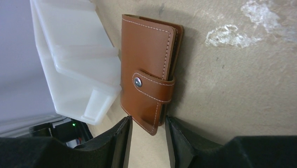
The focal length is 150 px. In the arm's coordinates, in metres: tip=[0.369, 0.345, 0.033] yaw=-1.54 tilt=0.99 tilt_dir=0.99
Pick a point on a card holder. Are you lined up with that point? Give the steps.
Card holder: at (145, 63)
Where the gripper would land if lowered vertically: (149, 112)
Error right in the picture ~ 0.001 m
Error up in the picture ~ 0.049 m
Picture right, in the arm's axes = (cos(yaw), sin(yaw)) = (cos(-1.54), sin(-1.54)) = (0.031, -1.000)
Picture up, in the arm's axes = (-sin(yaw), cos(yaw)) = (1.000, 0.031)
Move = error right * picture right + error up * picture up = 0.001 * (0.031, -1.000) + 0.049 * (1.000, 0.031) = (0.049, 0.001) m
Target = tip + move = (0.369, 0.345) + (0.049, 0.001) = (0.418, 0.346) m
Length of the move = sqrt(0.049**2 + 0.001**2) = 0.049 m
Lined up (within 0.02 m)? 0.049 >= 0.02, so no
